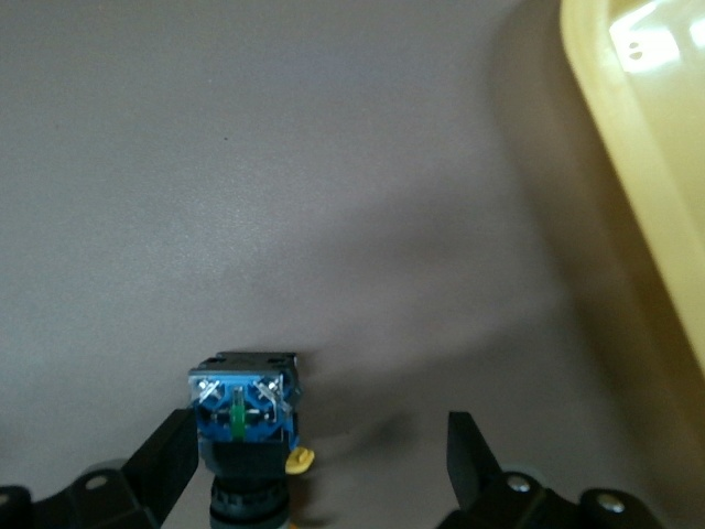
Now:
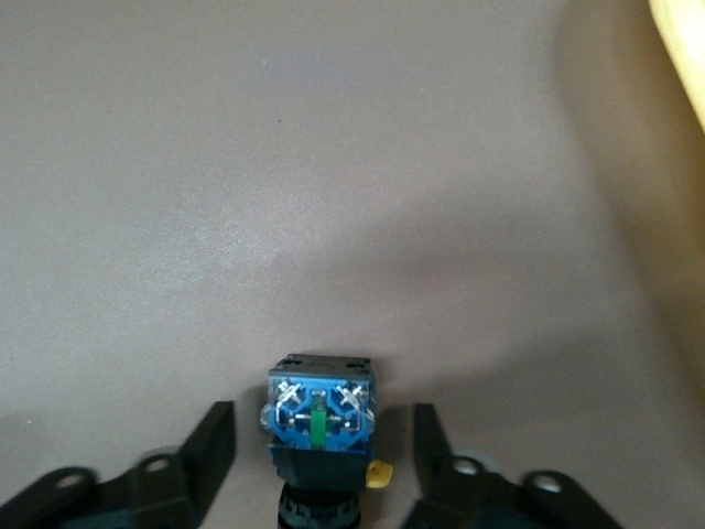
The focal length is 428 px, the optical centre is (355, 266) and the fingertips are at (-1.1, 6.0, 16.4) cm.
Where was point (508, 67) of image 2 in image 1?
[444, 89]
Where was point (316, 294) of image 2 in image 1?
[263, 305]
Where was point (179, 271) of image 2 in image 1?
[131, 283]
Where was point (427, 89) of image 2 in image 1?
[368, 110]
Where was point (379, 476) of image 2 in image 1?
[298, 462]
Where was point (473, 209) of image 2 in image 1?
[408, 223]
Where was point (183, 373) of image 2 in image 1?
[137, 380]
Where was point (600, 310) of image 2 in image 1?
[523, 309]
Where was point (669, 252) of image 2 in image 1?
[587, 254]
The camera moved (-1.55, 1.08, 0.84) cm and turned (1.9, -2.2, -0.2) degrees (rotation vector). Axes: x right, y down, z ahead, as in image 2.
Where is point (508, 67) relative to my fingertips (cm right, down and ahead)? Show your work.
Same point in image 1: (444, 89)
Lens distortion: small
Without the rotation = (444, 89) rotated by (-1.9, 2.2, 0.2) degrees = (461, 104)
Shift in x = 461 − 508 = -47 px
Pixels from centre = 461 − 355 = 106 px
Depth = (focal length × move right − pixels from centre × move ahead) ÷ shift = (428 × (-1.55) − 106 × 0.84) ÷ (-47) = (-663.4 − 89.04) ÷ (-47) = -752.44 ÷ (-47) = 16.0 cm
Right of the camera = (x − centre x) × depth ÷ focal length = (508 − 355) × 16.0 ÷ 428 = 5.7 cm
Down from the camera = (y − centre y) × depth ÷ focal length = (67 − 266) × 16.0 ÷ 428 = -7.4 cm
From the fingertips = (right, down, depth) − fingertips = (5.7, -7.4, 16.0) − (-1.1, 6.0, 16.4) = (6.8, -13.4, -0.4) cm
Is that point where the fingertips would close? no
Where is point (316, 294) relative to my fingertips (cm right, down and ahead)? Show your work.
Same point in image 1: (263, 305)
Lens distortion: small
Without the rotation = (263, 305) rotated by (-1.9, 2.2, 0.2) degrees = (280, 319)
Shift in x = 280 − 316 = -36 px
Pixels from centre = 280 − 355 = -75 px
Depth = (focal length × move right − pixels from centre × move ahead) ÷ shift = (428 × (-1.55) − (-75) × 0.84) ÷ (-36) = (-663.4 − (-63)) ÷ (-36) = -600.4 ÷ (-36) = 16.7 cm
Right of the camera = (x − centre x) × depth ÷ focal length = (316 − 355) × 16.7 ÷ 428 = -1.5 cm
Down from the camera = (y − centre y) × depth ÷ focal length = (294 − 266) × 16.7 ÷ 428 = 1.1 cm
From the fingertips = (right, down, depth) − fingertips = (-1.5, 1.1, 16.7) − (-1.1, 6.0, 16.4) = (-0.4, -4.9, 0.3) cm
Is that point where the fingertips would close? no
